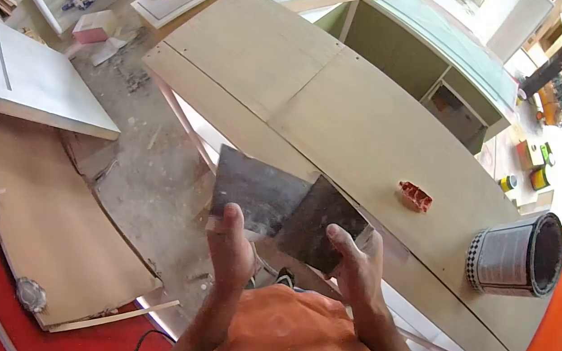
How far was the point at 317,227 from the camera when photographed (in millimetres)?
347

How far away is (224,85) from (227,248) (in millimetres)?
386

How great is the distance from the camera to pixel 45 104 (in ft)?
4.289

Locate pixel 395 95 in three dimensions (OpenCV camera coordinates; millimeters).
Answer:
(269, -180, 582)

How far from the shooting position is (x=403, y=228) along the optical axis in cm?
51.9

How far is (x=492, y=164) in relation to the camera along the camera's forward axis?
8.068 ft

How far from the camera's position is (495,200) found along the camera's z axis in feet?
1.777

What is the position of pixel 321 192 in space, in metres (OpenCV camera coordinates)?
(0.052, 0.021, 0.350)

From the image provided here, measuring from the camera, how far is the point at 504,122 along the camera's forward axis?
1.548 metres

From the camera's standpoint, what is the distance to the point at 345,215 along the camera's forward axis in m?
0.344

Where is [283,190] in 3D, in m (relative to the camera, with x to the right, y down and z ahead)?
(0.003, 0.018, 0.335)

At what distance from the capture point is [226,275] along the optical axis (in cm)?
33.1

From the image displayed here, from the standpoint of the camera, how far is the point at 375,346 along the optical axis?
1.092ft
